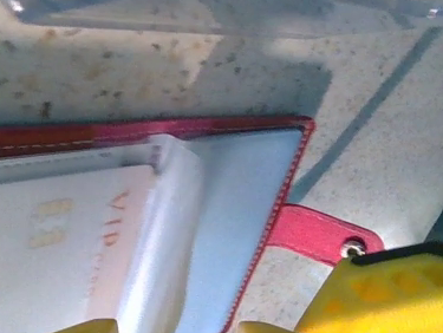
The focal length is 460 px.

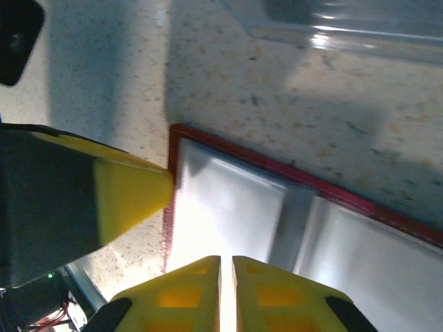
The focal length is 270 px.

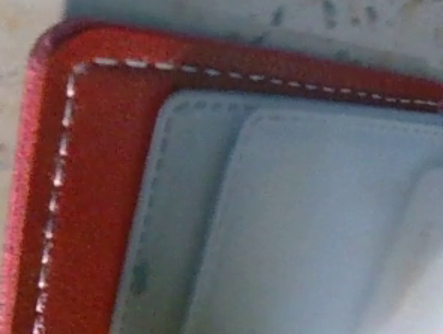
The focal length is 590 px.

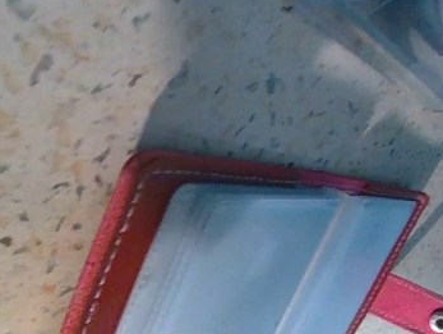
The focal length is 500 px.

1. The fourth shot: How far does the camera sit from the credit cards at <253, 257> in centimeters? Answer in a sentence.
Seen from the camera, the credit cards at <253, 257> lie at a depth of 11.9cm.
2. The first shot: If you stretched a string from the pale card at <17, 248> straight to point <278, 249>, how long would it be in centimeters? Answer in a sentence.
The distance of the pale card at <17, 248> from point <278, 249> is about 15.7cm.
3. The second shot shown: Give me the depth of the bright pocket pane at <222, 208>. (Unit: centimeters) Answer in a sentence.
The bright pocket pane at <222, 208> appears at a camera distance of 13.0cm.
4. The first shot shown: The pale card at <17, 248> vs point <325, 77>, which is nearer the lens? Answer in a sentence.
When the pale card at <17, 248> and point <325, 77> are compared by distance to the camera, the closer is the pale card at <17, 248>.
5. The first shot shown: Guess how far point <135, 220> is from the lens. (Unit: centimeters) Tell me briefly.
Point <135, 220> sits 11.3cm from the camera.
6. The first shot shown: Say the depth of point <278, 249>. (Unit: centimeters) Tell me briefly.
The camera is separated from point <278, 249> by 22.6cm.
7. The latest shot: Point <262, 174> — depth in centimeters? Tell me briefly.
From the lens, point <262, 174> is about 11.9cm away.
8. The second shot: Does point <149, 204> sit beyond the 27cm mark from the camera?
no
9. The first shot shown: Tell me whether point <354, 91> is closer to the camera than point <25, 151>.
no
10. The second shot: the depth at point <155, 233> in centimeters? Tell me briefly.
The depth of point <155, 233> is 18.9cm.
